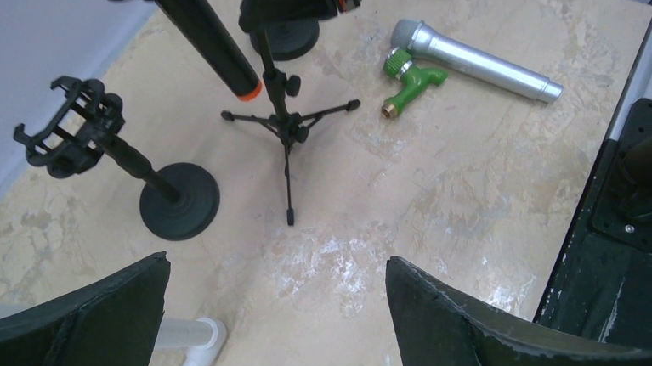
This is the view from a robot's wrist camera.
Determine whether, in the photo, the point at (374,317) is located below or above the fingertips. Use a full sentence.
The point at (374,317) appears below the fingertips in the photo.
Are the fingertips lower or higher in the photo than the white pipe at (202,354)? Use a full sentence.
The fingertips are higher in the photo.
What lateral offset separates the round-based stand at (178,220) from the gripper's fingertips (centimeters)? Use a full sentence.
Compared with the fingertips, the round-based stand at (178,220) sits off to the side by 14.8 cm to the left.
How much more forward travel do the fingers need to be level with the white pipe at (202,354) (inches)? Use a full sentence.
Projected onto the approach axis, the distance from the fingertips to the white pipe at (202,354) comes to 2.4 in.
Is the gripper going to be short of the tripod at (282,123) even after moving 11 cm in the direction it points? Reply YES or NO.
YES
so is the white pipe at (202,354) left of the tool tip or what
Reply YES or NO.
YES
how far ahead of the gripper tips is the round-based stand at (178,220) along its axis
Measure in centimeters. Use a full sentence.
The approach depth from the fingertips to the round-based stand at (178,220) is about 22.2 cm.
